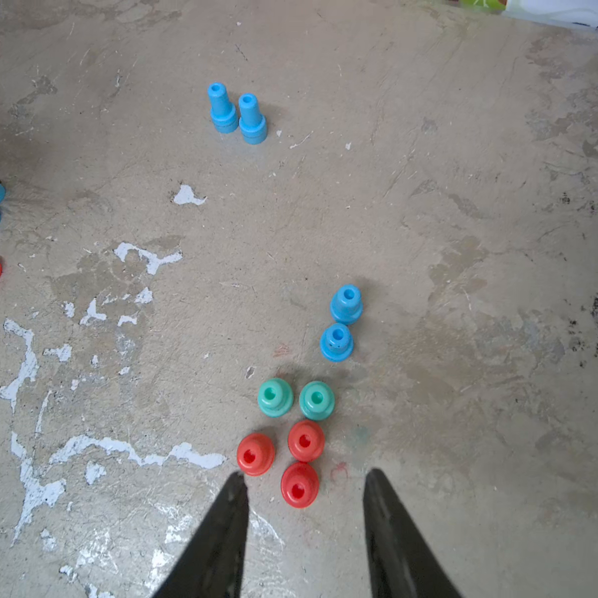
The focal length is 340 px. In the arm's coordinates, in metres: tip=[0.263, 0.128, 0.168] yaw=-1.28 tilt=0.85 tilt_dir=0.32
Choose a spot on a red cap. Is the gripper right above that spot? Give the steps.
Red cap: at (256, 449)
Spot straight below the gripper: (310, 463)
Offset right in the picture ≈ -0.034 m
Offset up in the picture ≈ 0.007 m
Picture right, in the arm's axes = (cos(yaw), sin(yaw)) = (cos(-1.28), sin(-1.28)) = (0.287, -0.958)
Picture up, in the arm's axes = (-sin(yaw), cos(yaw)) = (0.958, 0.287)
Move = offset right × picture right + offset up × picture up = -0.034 × (0.287, -0.958) + 0.007 × (0.958, 0.287) = (-0.003, 0.035) m
New position = tip + move = (0.263, 0.128) + (-0.003, 0.035) = (0.260, 0.163) m
Length of the move = √((-0.003)² + 0.035²) = 0.035 m
Lined up (within 0.02 m)? 0.035 ≥ 0.02, so no
